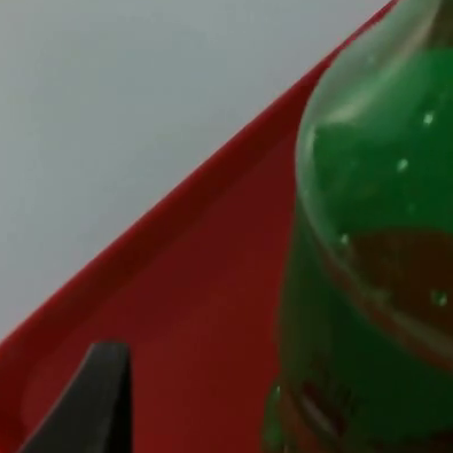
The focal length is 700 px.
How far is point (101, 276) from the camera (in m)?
0.263
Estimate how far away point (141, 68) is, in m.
0.340
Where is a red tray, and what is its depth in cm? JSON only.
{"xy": [182, 289], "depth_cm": 26.8}
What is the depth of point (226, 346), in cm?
25.4
